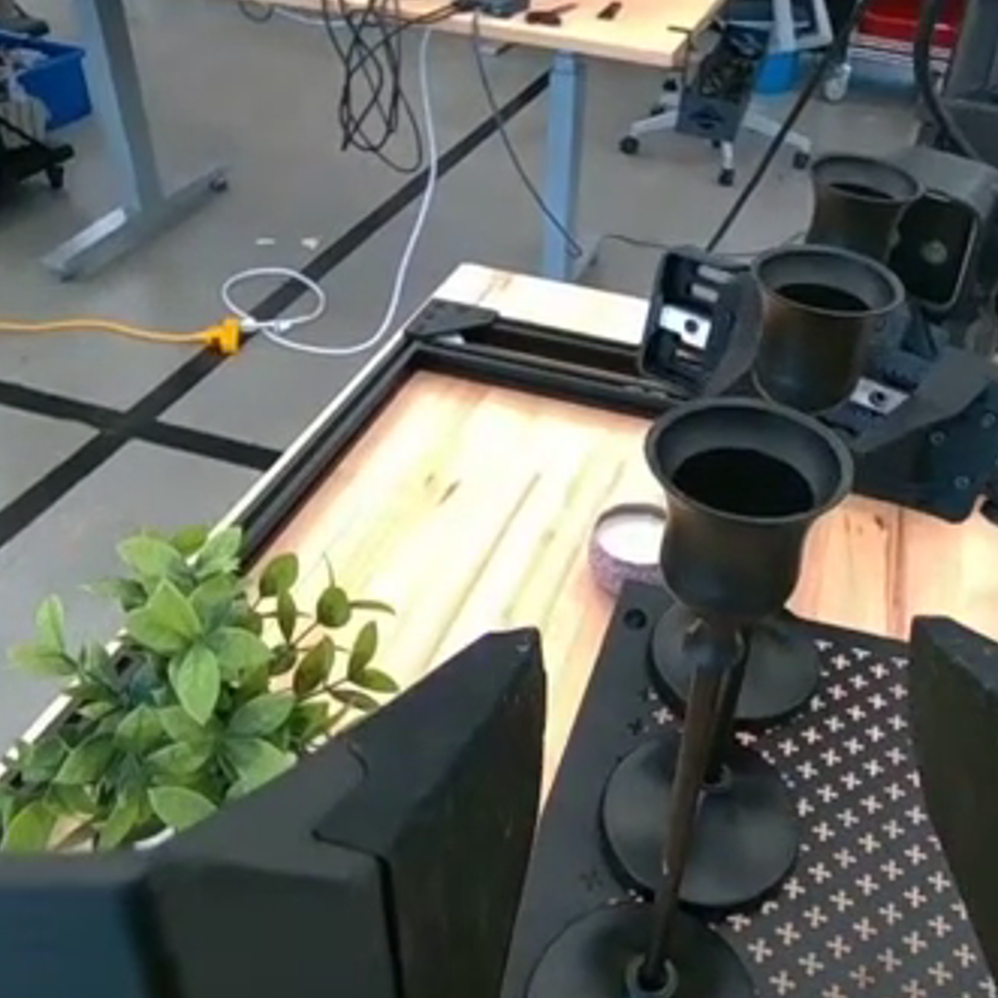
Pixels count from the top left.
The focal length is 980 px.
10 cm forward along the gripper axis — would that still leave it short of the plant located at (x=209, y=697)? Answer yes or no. yes
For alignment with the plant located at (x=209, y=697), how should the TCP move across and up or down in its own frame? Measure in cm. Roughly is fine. To center the plant located at (x=209, y=697) on the tool axis, the gripper moves 16 cm left and 12 cm down.
